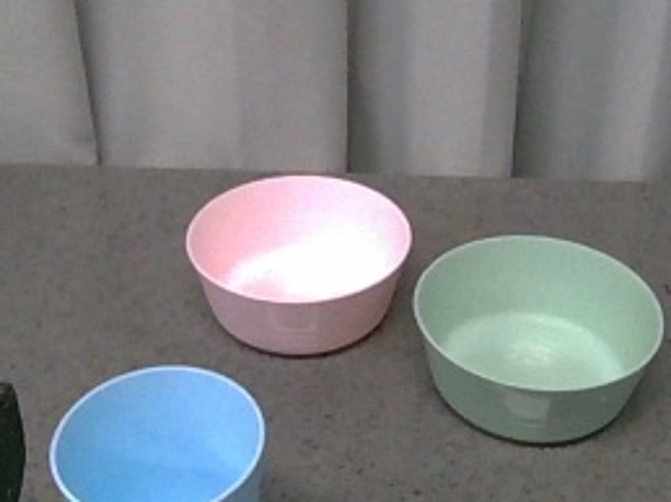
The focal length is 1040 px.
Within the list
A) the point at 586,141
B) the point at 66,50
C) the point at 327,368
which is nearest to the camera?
the point at 327,368

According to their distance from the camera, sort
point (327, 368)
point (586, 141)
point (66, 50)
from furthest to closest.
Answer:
point (586, 141), point (66, 50), point (327, 368)

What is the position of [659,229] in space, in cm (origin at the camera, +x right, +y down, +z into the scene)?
(20.2, -1.4, 64.3)

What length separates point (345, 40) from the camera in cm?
65.4

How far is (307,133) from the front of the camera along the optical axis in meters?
0.682

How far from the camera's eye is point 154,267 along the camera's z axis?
1.988 feet

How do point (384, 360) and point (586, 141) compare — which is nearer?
point (384, 360)

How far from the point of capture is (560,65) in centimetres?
68.7

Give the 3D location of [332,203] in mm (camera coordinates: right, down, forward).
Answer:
(-2, -29, 601)

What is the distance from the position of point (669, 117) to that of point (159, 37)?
34.1cm

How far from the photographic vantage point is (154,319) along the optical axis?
567 mm

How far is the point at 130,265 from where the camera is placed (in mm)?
609

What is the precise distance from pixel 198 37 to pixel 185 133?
0.075 m

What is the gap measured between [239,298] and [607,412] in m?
0.182

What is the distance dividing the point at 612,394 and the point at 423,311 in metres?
0.100

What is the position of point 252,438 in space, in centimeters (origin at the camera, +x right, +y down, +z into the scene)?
(-3.1, 6.9, 38.8)

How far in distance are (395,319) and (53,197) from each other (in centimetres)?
25.3

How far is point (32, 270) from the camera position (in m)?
0.604

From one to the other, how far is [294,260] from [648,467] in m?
0.230

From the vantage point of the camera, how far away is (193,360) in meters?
0.538

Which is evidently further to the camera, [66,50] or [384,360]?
[66,50]

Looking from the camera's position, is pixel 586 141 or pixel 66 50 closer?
pixel 66 50

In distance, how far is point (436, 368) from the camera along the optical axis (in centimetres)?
48.6
